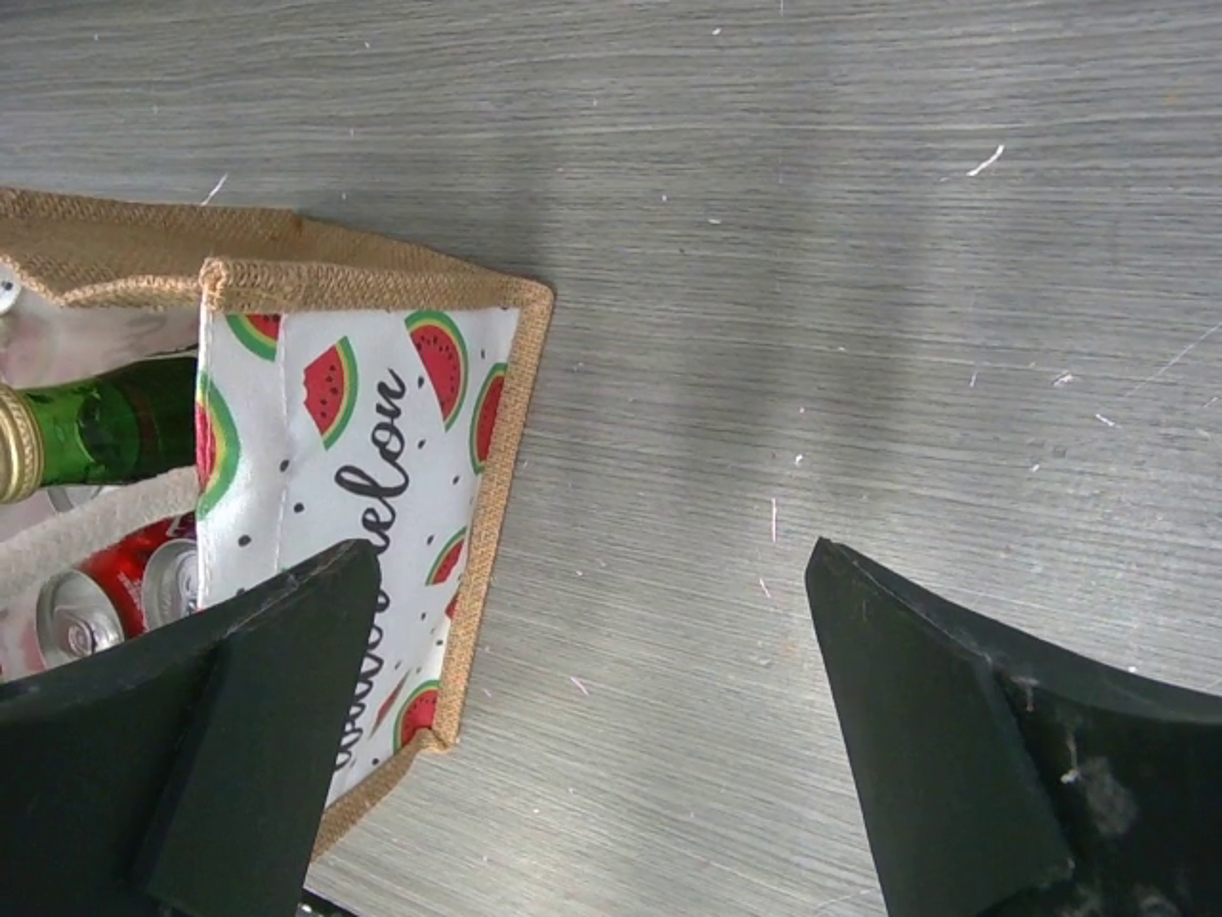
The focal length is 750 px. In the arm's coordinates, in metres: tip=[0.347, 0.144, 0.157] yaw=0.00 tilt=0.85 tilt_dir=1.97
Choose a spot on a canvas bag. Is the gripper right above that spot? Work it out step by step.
Canvas bag: pixel (401, 333)
Going straight down, the gripper lands at: (750, 477)
Offset right in the image: about -0.093 m
Offset up in the image: about 0.050 m
Image right, in the arm's axes = (cos(yaw), sin(yaw)) = (cos(0.00), sin(0.00)) = (1.000, 0.000)
Image up, in the arm's axes = (-sin(yaw), cos(yaw)) = (0.000, 1.000)
Move = offset right * image right + offset up * image up = -0.093 * (1.000, 0.000) + 0.050 * (0.000, 1.000) = (-0.093, 0.050) m
New position = tip + move = (0.347, 0.144) + (-0.093, 0.050) = (0.254, 0.194) m
Length of the move = sqrt((-0.093)^2 + 0.050^2) = 0.106 m
Lined up (within 0.02 m)? 0.106 >= 0.02, so no
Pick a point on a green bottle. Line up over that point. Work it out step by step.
Green bottle: pixel (117, 428)
Going straight down, the gripper lands at: (750, 477)
Offset right in the image: about -0.133 m
Offset up in the image: about 0.022 m
Image right, in the arm's axes = (cos(yaw), sin(yaw)) = (cos(0.00), sin(0.00)) = (1.000, 0.000)
Image up, in the arm's axes = (-sin(yaw), cos(yaw)) = (0.000, 1.000)
Move = offset right * image right + offset up * image up = -0.133 * (1.000, 0.000) + 0.022 * (0.000, 1.000) = (-0.133, 0.022) m
New position = tip + move = (0.347, 0.144) + (-0.133, 0.022) = (0.214, 0.166) m
Length of the move = sqrt((-0.133)^2 + 0.022^2) = 0.135 m
Lined up before the move (within 0.02 m)? 0.135 >= 0.02, so no
